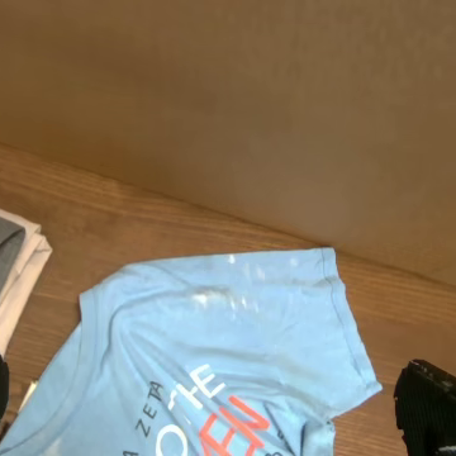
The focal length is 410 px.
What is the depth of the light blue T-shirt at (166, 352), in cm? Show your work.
True span ≈ 35.5 cm
Edges: (58, 352), (365, 352)
Span in pixels = 365 − 58 = 307 px
Depth = focal length × true span / span in pixels = 410 × 35.5 / 307 = 47.4 cm
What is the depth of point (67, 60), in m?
0.36
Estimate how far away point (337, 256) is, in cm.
56.1
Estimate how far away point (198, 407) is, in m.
0.42
